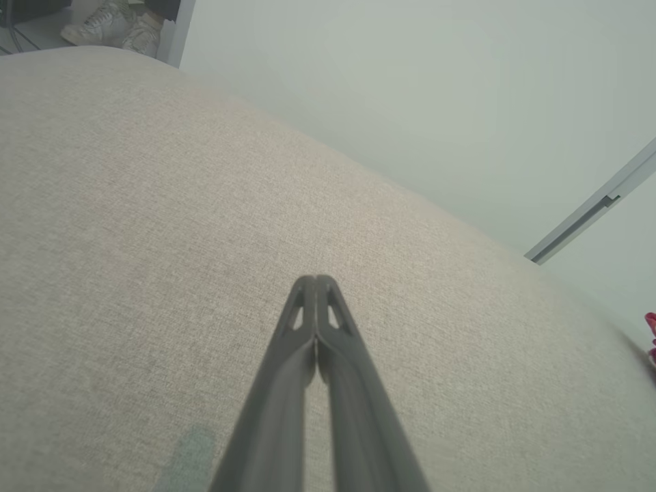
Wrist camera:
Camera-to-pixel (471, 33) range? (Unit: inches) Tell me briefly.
Depth: 23.8 inches.
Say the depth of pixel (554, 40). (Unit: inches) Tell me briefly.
23.4 inches or so.
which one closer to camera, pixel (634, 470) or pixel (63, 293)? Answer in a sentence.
That's pixel (63, 293).
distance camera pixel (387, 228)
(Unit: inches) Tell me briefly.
Around 13.4 inches.
